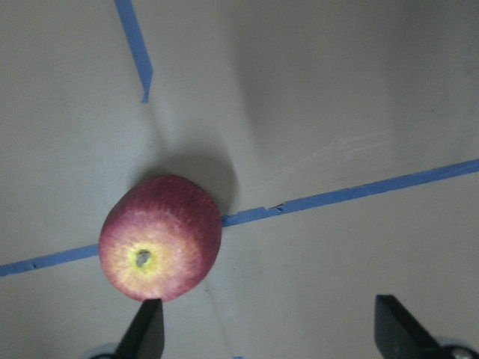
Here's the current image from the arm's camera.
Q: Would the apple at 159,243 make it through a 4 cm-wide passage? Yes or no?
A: no
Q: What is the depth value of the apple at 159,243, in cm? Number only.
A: 20.3
